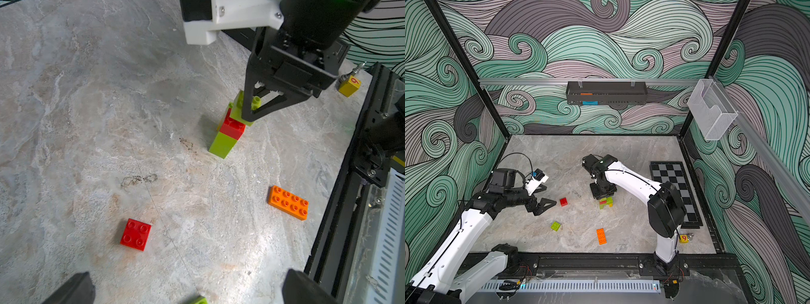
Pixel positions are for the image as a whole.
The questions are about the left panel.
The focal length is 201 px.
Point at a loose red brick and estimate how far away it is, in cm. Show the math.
Location: (135, 234)
Edges: (124, 230), (147, 238)
Size in the image = sqrt((147 - 124)**2 + (238 - 230)**2) = 24 px
True size ~ 3.2 cm
Distance from the camera = focal length * true size / size in the image = 201 * 3.2 / 24 = 26.8 cm
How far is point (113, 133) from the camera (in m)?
0.332
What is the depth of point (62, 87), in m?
0.349
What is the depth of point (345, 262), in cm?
31.2
